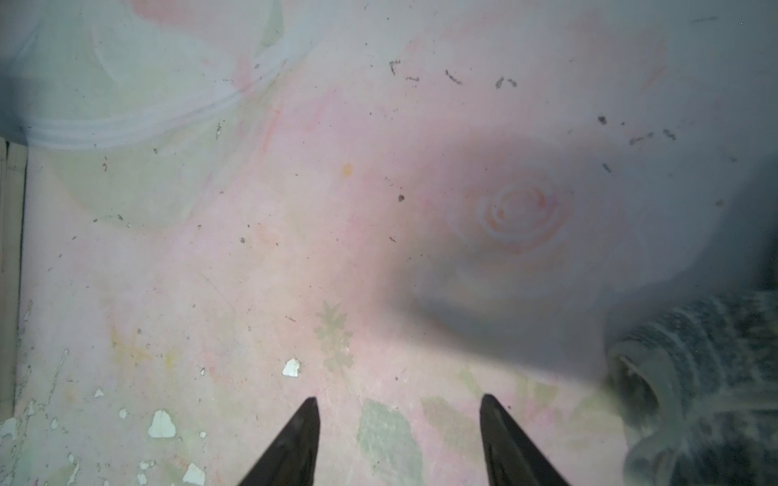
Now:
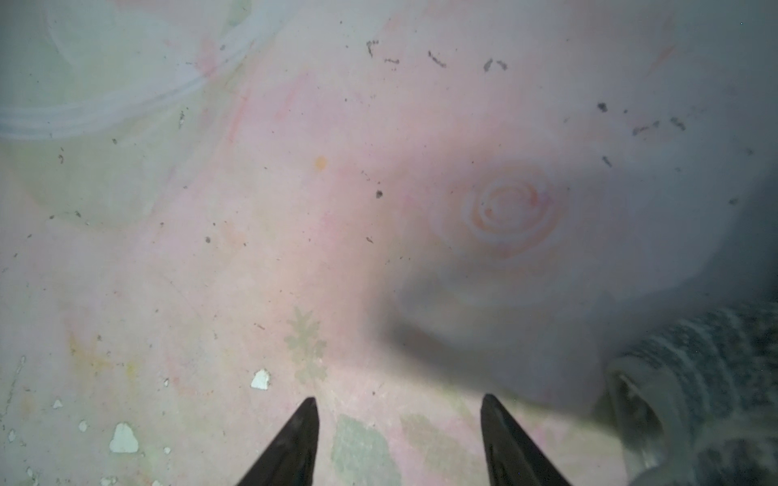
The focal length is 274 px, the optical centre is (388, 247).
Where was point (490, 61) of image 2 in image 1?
[501, 79]
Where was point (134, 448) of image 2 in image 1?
[171, 433]
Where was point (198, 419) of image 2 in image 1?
[232, 405]
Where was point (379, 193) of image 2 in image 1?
[401, 197]
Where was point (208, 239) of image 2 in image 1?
[243, 240]
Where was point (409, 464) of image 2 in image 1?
[430, 443]
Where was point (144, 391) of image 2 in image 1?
[181, 380]
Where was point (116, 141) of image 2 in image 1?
[156, 151]
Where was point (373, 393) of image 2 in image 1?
[396, 378]
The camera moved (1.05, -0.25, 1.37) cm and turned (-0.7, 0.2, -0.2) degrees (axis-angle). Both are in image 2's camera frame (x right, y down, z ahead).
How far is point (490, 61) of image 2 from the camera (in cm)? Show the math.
Same point in image 1: (501, 79)
Lens distortion: small, but non-square pixels can throw off triangulation
Depth by eye: about 11.7 cm
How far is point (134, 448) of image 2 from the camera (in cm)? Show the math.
Same point in image 1: (171, 433)
Lens distortion: small, but non-square pixels can throw off triangulation
Depth by eye: about 15.7 cm
